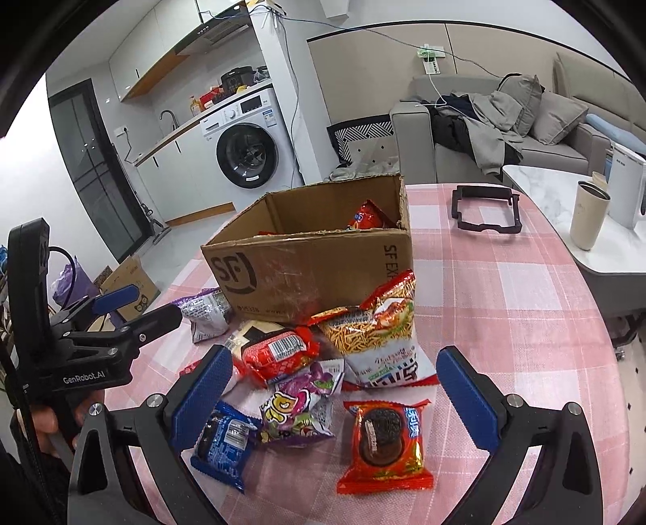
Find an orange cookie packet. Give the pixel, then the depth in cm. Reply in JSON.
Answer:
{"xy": [386, 444], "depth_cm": 15.9}

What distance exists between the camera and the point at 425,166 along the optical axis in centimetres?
126.5

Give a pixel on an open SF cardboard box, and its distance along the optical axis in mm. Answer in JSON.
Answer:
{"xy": [314, 266], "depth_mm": 222}

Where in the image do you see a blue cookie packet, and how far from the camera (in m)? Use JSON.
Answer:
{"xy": [224, 438], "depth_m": 0.182}

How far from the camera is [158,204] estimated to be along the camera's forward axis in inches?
90.24

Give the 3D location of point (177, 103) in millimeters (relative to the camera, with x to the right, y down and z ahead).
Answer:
(-1778, -1995, 1830)

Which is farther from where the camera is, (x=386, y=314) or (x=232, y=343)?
(x=232, y=343)

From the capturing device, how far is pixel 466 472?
139 mm

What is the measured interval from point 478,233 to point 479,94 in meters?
1.652

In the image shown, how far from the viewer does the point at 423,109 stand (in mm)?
1126

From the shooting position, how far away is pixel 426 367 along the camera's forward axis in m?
0.211

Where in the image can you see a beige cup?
(587,216)

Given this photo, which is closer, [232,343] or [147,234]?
[232,343]

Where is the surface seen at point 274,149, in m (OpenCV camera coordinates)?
(-0.437, -0.952, 1.579)

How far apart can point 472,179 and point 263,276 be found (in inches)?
57.79

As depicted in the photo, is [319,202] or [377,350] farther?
[319,202]

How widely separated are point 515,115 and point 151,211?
3565mm

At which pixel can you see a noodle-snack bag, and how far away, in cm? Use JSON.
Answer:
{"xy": [379, 330], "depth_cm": 18.6}

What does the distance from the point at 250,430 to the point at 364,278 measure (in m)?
0.182

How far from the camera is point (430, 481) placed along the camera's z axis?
0.136m

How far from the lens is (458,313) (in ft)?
0.858

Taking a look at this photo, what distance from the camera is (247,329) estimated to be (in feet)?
0.995
